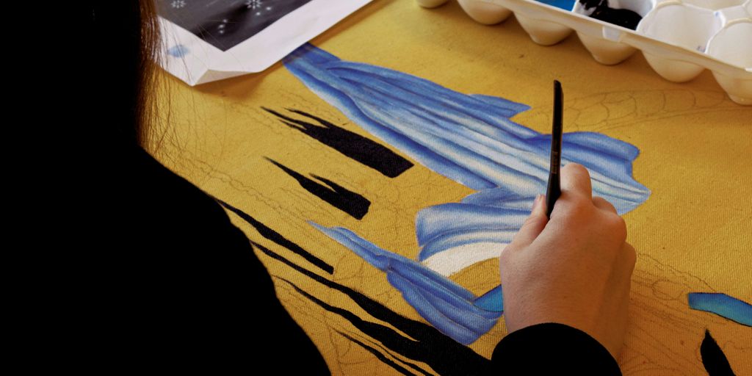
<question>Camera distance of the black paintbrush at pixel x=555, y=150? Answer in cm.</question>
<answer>62.1</answer>
